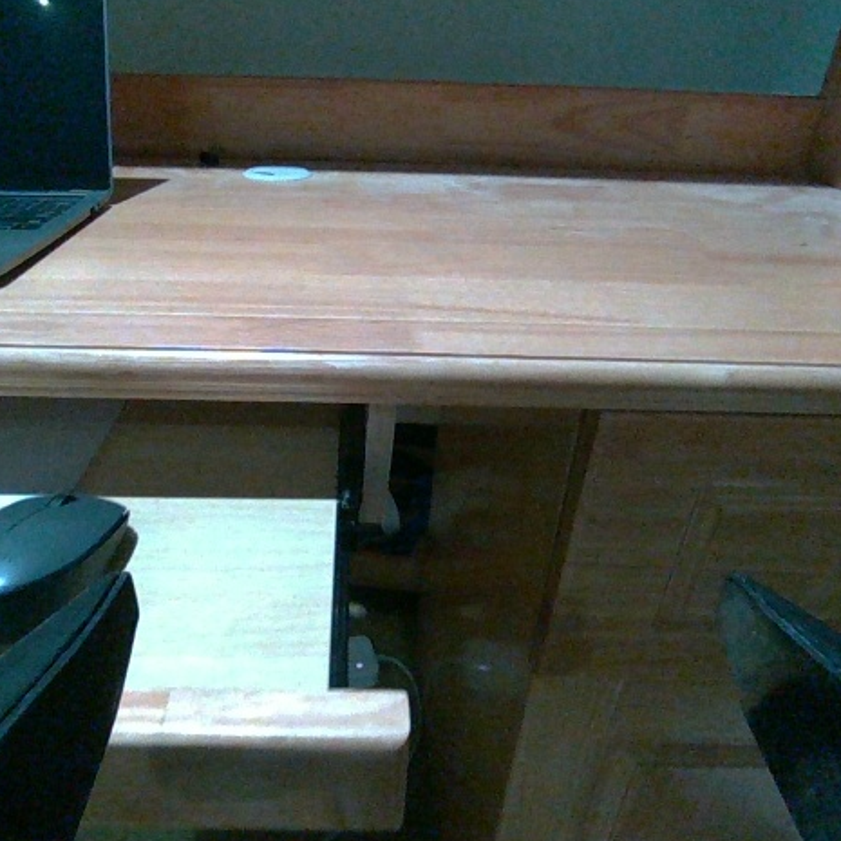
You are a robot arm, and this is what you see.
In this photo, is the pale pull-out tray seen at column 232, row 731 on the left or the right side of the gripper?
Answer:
left
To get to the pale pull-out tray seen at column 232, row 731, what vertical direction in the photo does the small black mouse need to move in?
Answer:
down
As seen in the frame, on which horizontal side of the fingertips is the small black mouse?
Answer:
left
